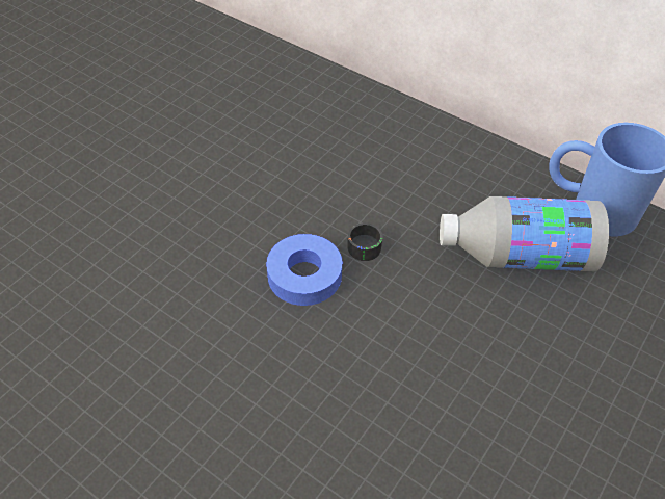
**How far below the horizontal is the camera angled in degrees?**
51 degrees

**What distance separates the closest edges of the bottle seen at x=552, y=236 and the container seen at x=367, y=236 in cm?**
5 centimetres

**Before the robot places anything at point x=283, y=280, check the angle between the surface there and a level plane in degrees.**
1 degree

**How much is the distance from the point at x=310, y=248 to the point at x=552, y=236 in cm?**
22 centimetres

